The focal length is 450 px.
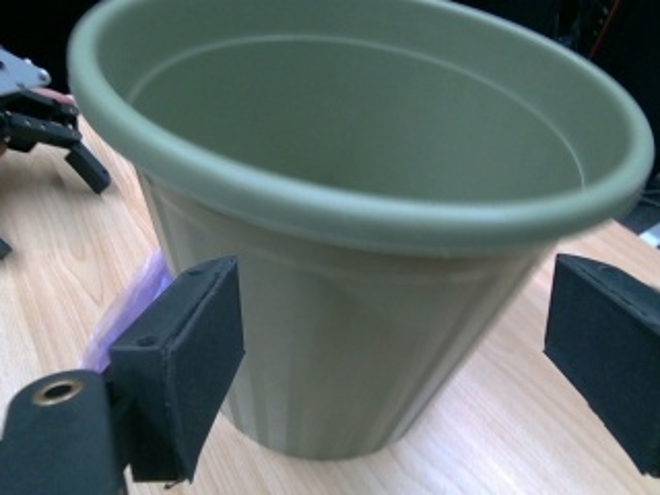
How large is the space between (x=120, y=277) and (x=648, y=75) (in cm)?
185.6

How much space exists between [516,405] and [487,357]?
3.8 cm

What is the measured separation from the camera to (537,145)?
0.22 meters

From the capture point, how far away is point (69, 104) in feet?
1.26

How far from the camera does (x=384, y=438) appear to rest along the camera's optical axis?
0.24m

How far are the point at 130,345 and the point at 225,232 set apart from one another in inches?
2.94

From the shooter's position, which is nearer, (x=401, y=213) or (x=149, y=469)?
(x=149, y=469)

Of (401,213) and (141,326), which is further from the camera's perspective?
(401,213)

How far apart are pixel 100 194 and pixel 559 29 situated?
6.332 ft

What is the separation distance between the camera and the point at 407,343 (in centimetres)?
16.0

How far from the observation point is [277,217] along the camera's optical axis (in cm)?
11.8

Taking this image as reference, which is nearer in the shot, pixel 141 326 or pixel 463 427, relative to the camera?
pixel 141 326

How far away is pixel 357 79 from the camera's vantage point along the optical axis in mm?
247

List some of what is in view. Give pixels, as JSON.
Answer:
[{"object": "pot", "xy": [361, 186]}, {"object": "purple strands", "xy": [130, 304]}]

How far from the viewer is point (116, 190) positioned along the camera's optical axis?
1.334ft

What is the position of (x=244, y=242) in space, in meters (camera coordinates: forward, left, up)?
(0.136, 0.025, 0.002)

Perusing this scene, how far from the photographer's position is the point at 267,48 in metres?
0.23

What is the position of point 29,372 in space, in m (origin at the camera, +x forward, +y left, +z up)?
(0.274, 0.177, -0.074)
